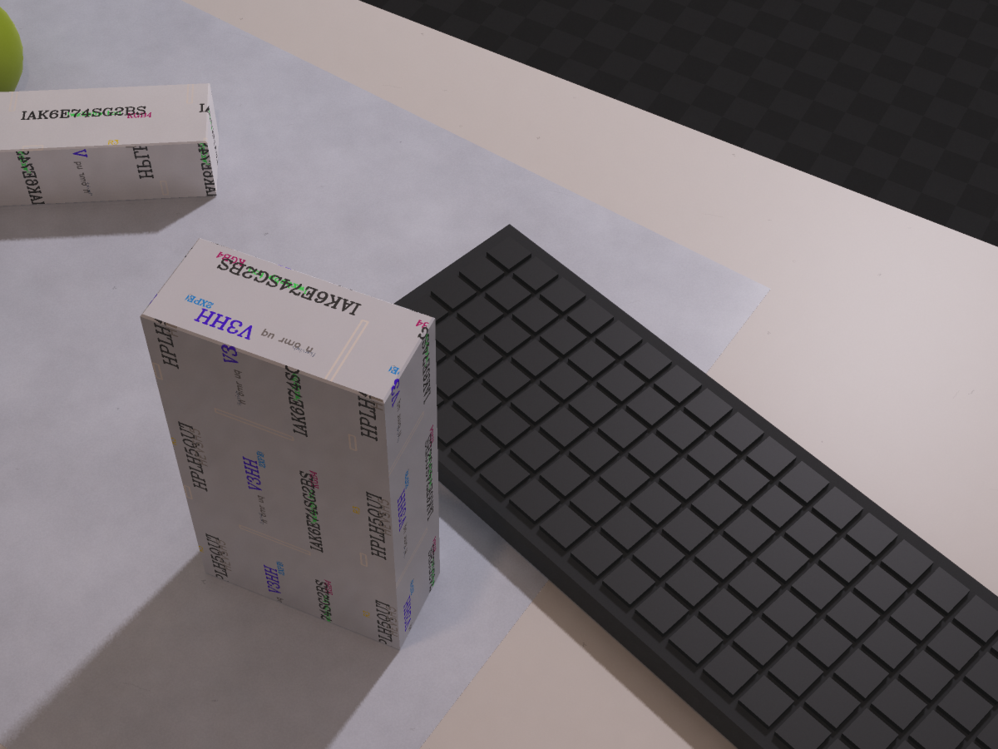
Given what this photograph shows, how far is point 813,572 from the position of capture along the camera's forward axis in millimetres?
649

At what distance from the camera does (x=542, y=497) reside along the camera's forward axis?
670mm

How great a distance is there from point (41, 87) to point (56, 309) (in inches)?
6.62

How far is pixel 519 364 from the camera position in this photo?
71.7 cm

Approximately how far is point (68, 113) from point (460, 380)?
0.847ft

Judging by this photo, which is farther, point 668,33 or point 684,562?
point 668,33

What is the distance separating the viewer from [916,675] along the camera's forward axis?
619 millimetres

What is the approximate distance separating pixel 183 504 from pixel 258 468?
12.4 centimetres

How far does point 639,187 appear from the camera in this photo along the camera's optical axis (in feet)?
2.673

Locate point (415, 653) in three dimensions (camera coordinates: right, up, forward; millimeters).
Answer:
(-35, -118, 640)

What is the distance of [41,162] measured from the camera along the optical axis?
774mm

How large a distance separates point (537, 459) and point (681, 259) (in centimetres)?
16.0

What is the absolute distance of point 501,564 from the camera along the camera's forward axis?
66.7cm

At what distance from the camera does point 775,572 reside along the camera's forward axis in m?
0.648

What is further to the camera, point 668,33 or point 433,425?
point 668,33

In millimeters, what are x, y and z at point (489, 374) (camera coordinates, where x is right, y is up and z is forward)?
(-4, 0, 712)

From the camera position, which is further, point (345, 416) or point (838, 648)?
point (838, 648)

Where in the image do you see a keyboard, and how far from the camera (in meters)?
[697, 522], 0.663 meters
